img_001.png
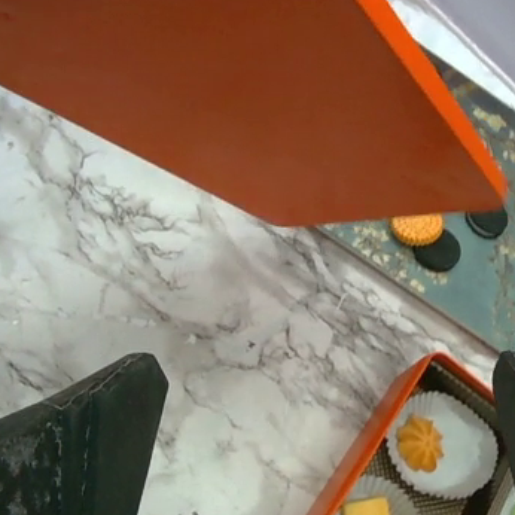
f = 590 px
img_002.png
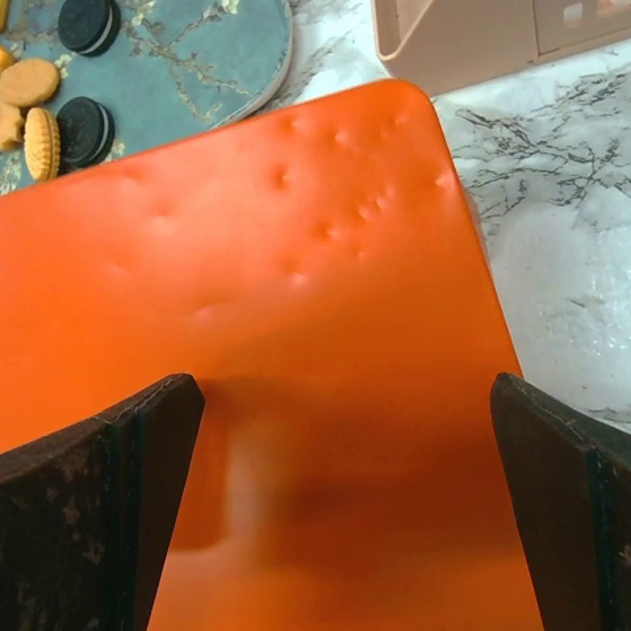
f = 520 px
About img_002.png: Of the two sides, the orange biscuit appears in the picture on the left.
